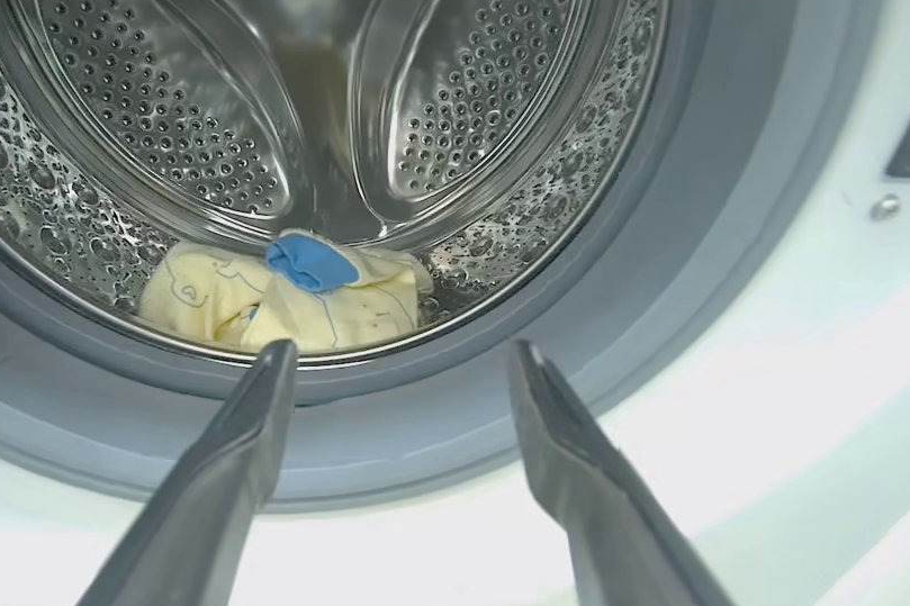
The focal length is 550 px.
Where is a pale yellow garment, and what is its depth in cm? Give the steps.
Pixel: (219, 298)
Edge pixels: (142, 297), (417, 299)
Apparent size = √((417 - 142)² + (299 - 297)²) = 275 px
Physical size ≈ 17.7 cm
Depth = focal length · physical size / apparent size = 550 · 17.7 / 275 = 35.4 cm
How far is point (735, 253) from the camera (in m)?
0.169
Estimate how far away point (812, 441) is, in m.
0.207
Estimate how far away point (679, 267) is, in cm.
17.4
